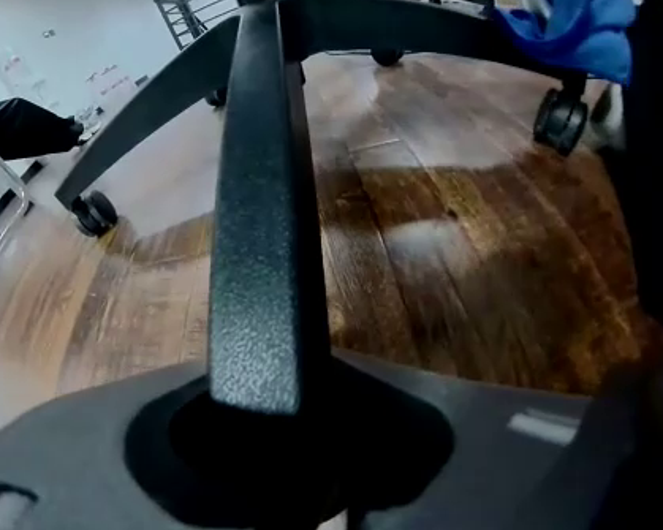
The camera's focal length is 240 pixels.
What's the as-the-crow-flies distance from the spot at pixel (437, 208) to the spot at pixel (364, 234)?
A. 68 millimeters
B. 36 millimeters
Answer:
A
Tell me the distance between the camera and the spot at pixel (391, 68).
A. 698 millimeters
B. 382 millimeters
Answer:
B
What's the range from the camera to the spot at pixel (106, 84)?
A. 1701 millimeters
B. 1165 millimeters
C. 2486 millimeters
D. 3631 millimeters
Answer:
A
How far off is the spot at pixel (181, 160) from whoever took this picture?
A. 319 millimeters
B. 160 millimeters
C. 639 millimeters
Answer:
A
